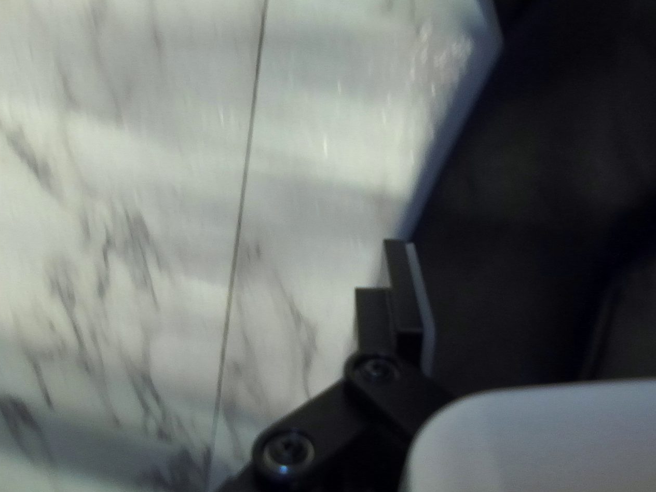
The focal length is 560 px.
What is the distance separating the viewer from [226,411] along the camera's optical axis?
0.32 metres

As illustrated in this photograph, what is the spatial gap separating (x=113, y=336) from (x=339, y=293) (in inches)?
5.22

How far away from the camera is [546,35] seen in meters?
0.16

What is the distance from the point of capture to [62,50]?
212 mm

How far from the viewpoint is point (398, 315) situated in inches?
4.56

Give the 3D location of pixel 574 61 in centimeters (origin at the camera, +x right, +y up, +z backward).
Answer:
(7.0, 5.2, -16.2)

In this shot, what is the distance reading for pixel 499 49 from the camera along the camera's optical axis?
18.1 centimetres

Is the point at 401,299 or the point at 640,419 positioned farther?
the point at 401,299

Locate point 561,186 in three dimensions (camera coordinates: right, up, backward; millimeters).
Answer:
(78, 20, -190)

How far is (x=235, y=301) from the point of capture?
0.27 meters

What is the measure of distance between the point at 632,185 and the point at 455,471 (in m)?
0.15

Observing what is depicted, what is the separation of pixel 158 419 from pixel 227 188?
0.18 meters

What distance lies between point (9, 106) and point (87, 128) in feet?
0.11

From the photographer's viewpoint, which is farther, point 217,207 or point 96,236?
point 96,236

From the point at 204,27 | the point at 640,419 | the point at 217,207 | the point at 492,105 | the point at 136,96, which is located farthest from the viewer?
the point at 217,207

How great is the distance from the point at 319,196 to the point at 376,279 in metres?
0.05

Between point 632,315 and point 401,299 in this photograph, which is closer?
point 401,299

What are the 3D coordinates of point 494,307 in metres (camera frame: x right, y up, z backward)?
(0.067, -0.025, -0.226)

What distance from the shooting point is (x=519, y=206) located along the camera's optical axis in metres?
0.20

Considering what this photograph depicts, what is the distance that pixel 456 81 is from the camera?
189 mm

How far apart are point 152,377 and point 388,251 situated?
0.22 meters

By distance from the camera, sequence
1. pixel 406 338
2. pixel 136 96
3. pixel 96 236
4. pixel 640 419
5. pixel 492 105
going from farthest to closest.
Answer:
pixel 96 236 > pixel 136 96 > pixel 492 105 > pixel 406 338 > pixel 640 419

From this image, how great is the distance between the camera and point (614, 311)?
0.20 meters
